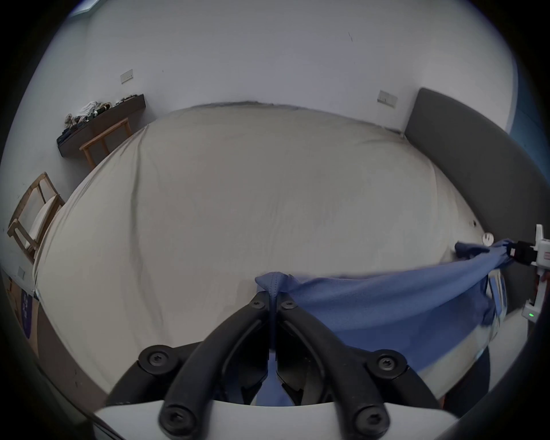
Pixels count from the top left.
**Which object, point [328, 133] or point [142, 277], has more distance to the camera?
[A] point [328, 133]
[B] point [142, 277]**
A

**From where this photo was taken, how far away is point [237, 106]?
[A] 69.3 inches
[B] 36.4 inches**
B

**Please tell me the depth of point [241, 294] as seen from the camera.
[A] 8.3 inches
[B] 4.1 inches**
A

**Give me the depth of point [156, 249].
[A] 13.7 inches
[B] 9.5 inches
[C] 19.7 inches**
B

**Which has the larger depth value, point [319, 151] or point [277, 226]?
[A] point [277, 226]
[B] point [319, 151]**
B

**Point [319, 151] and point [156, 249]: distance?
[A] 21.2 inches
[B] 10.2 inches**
A

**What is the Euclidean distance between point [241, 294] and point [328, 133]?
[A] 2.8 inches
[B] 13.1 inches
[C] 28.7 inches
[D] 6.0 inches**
C

